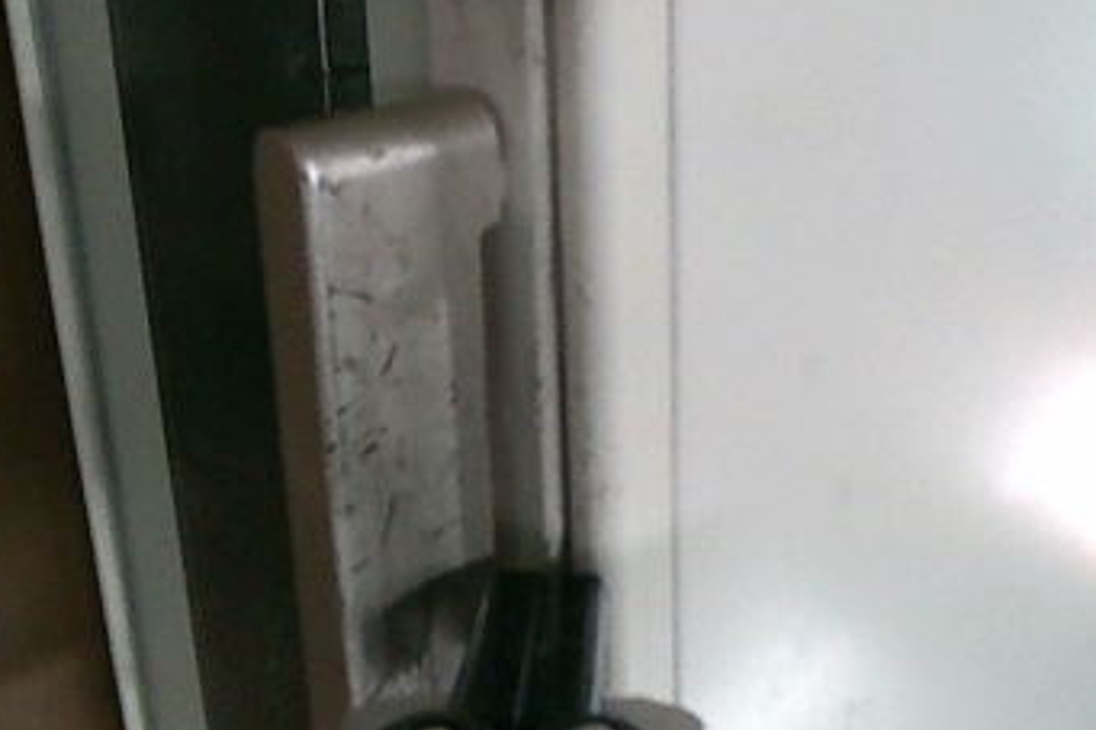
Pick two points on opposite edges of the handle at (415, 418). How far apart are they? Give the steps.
Real size ≈ 2.5 cm
Edge pixels: (282, 431), (490, 411)
Apparent size = sqrt((490 - 282)^2 + (431 - 411)^2) = 209 px
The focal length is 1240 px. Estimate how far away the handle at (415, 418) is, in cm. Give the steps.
Depth = focal length * real size / apparent size = 1240 * 2.5 / 209 = 14.8 cm
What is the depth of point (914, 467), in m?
0.206
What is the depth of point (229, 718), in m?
0.268
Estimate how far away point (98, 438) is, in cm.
28.2
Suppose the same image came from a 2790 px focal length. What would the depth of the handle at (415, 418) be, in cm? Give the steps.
Depth = focal length * real size / apparent size = 2790 * 2.5 / 209 = 33.4 cm
